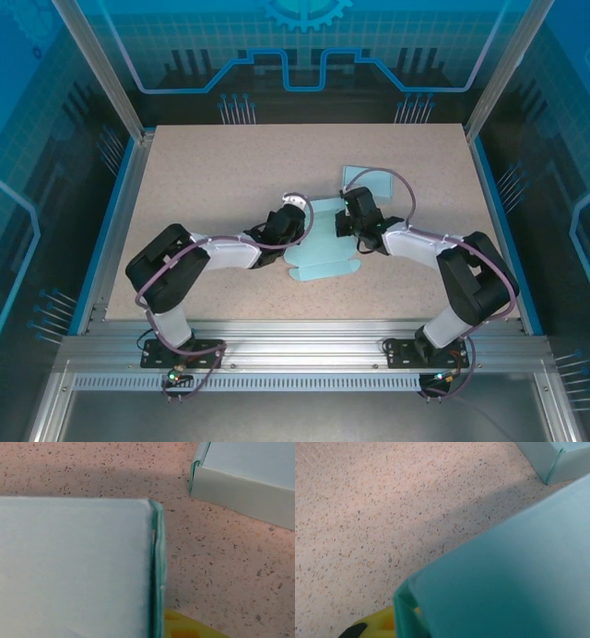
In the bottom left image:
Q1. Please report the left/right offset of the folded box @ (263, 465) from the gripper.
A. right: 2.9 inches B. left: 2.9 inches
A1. A

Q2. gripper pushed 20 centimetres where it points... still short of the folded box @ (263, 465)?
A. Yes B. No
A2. B

